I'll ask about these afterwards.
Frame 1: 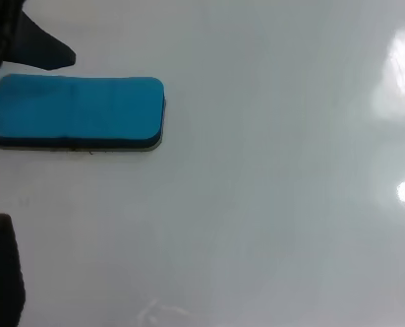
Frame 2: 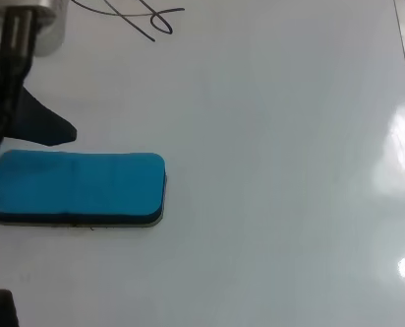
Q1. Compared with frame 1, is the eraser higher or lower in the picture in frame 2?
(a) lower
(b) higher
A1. a

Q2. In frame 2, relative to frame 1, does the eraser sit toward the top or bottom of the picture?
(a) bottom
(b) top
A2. a

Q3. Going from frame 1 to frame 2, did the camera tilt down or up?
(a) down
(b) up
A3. b

